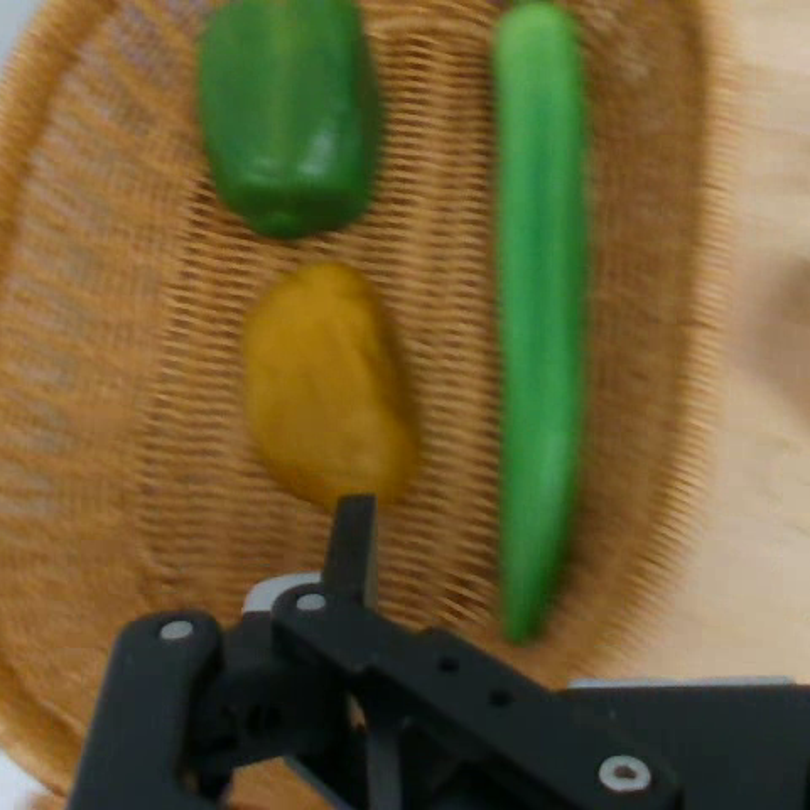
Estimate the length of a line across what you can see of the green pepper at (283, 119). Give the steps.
True size ≈ 6.7 cm
Edge pixels: (199, 119), (382, 119)
Size in pixels = 382 - 199 = 183 px
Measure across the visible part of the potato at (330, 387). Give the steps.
True size ≈ 5.6 cm
Edge pixels: (245, 401), (407, 376)
Size in pixels = √((407 - 245)² + (401 - 376)²) = 164 px
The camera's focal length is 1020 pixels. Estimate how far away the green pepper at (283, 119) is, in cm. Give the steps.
Distance from the camera = focal length · true size / size in pixels = 1020 · 6.7 / 183 = 37.3 cm
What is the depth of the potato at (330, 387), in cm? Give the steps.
Distance from the camera = focal length · true size / size in pixels = 1020 · 5.6 / 164 = 34.8 cm
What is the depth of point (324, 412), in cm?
33.2
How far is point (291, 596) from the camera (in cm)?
13.6
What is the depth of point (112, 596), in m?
0.37
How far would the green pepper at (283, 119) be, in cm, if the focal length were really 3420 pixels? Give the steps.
Distance from the camera = focal length · true size / size in pixels = 3420 · 6.7 / 183 = 125.2 cm
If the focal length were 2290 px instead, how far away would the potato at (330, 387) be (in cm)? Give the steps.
Distance from the camera = focal length · true size / size in pixels = 2290 · 5.6 / 164 = 78.2 cm
